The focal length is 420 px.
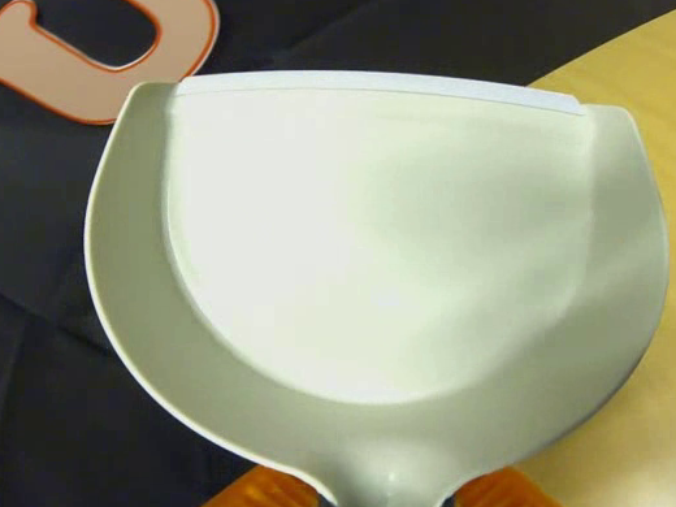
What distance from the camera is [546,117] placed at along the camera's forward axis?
0.439ft

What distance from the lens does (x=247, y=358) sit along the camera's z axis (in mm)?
139

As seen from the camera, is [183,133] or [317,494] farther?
[183,133]

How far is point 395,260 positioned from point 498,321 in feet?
0.143

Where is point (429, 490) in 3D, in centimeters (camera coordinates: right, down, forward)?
(2.3, 7.3, 9.4)

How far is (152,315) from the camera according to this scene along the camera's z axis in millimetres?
125

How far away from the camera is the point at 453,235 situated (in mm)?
139

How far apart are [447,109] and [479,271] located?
6.6cm

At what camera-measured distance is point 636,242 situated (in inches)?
4.56

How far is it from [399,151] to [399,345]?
7.6 centimetres

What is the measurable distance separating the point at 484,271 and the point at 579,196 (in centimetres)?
5.0

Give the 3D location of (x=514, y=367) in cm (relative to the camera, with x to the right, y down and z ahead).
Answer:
(6.0, 4.4, 12.8)

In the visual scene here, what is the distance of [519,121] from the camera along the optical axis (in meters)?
0.135

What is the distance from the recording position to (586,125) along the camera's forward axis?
0.436 feet

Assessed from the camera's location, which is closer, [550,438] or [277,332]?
[550,438]

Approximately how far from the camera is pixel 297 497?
9.2cm

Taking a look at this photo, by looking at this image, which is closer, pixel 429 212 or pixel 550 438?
pixel 550 438
